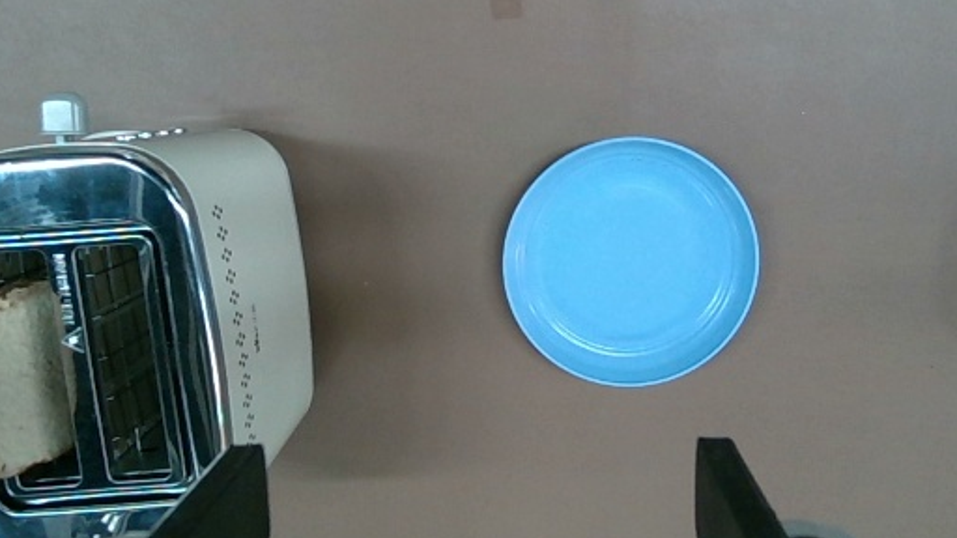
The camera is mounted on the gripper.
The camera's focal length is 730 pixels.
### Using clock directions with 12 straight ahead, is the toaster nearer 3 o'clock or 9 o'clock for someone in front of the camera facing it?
3 o'clock

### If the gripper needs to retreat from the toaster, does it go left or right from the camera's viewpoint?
Right

